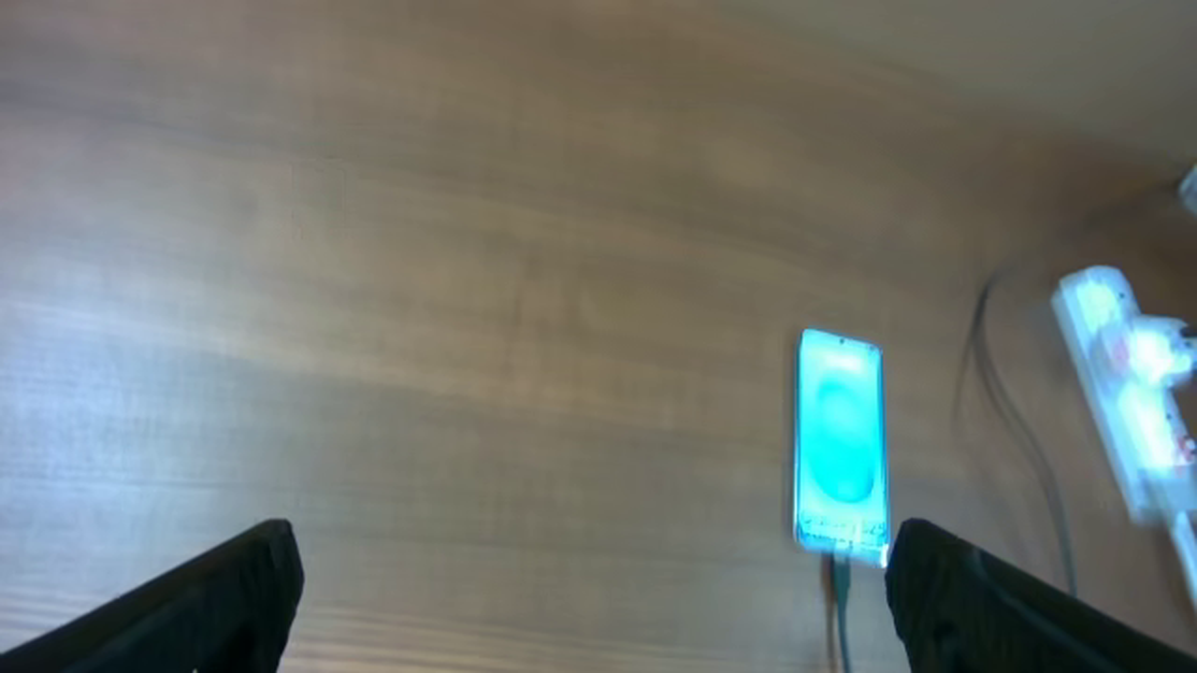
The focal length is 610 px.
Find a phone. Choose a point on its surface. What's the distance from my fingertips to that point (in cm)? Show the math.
Where the fingertips would meet: pixel (593, 552), depth ≈ 9.5 cm
Phone: pixel (842, 475), depth ≈ 40.6 cm
Forward = object depth − fingertip depth = 40.6 − 9.5 = 31.1 cm
Right of the fingertips ≈ 16.4 cm
Down from the fingertips ≈ 5.9 cm
Total distance = √(forward² + right² + down²) = √(31.1² + 16.4² + 5.9²) = 35.7 cm
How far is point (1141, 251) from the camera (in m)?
0.606
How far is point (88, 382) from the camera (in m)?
0.303
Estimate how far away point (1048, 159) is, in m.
0.610
